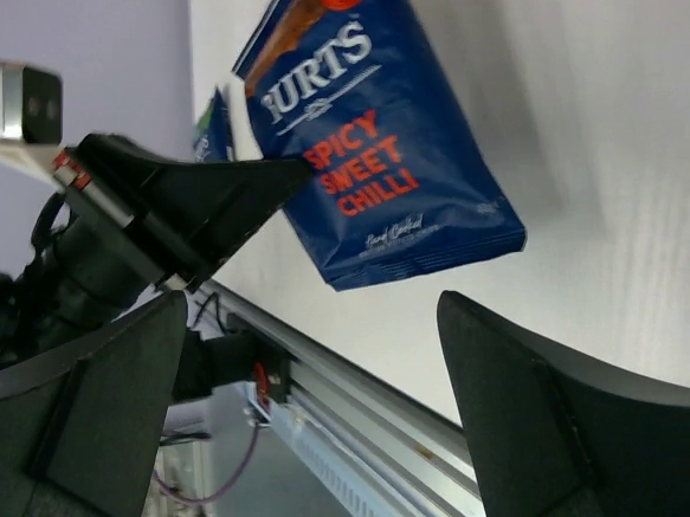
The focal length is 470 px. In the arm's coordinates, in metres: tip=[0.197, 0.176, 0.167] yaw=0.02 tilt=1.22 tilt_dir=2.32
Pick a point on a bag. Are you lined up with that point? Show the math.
Bag: at (349, 94)
Going straight down, the gripper lands at: (594, 262)
Offset right in the picture ≈ -0.074 m
Offset up in the picture ≈ 0.084 m
Picture right, in the arm's axes = (cos(yaw), sin(yaw)) = (cos(0.02), sin(0.02)) = (1.000, 0.020)
Picture up, in the arm's axes = (-sin(yaw), cos(yaw)) = (-0.020, 1.000)
Move = offset right · picture right + offset up · picture up = -0.074 · (1.000, 0.020) + 0.084 · (-0.020, 1.000) = (-0.076, 0.083) m
New position = tip + move = (0.197, 0.176) + (-0.076, 0.083) = (0.121, 0.259) m
Length of the move = √((-0.076)² + 0.083²) = 0.113 m
Lined up (within 0.02 m)? 0.113 ≥ 0.02, so no
